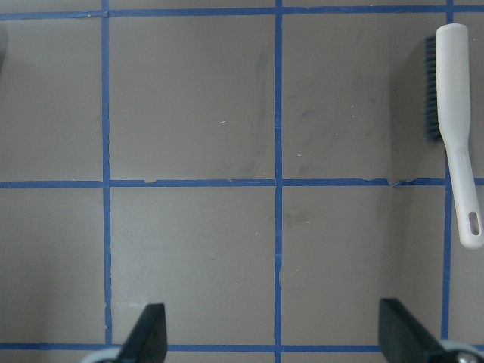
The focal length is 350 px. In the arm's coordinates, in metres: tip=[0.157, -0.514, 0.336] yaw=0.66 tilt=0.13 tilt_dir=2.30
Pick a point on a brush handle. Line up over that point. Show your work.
Brush handle: at (451, 37)
Where the gripper would land: (257, 229)
Gap right in the picture ≈ 0.244 m
Gap up in the picture ≈ 0.237 m
Picture right, in the arm's axes = (cos(yaw), sin(yaw)) = (cos(0.66), sin(0.66)) = (0.790, 0.613)
Picture up, in the arm's axes = (-sin(yaw), cos(yaw)) = (-0.613, 0.790)
Move = gap right × picture right + gap up × picture up = 0.244 × (0.790, 0.613) + 0.237 × (-0.613, 0.790) = (0.047, 0.337) m
Goal = tip + move = (0.157, -0.514) + (0.047, 0.337) = (0.204, -0.177) m
Length of the move = √(0.047² + 0.337²) = 0.340 m
Lined up to begin with (within 0.02 m)? 0.340 ≥ 0.02, so no
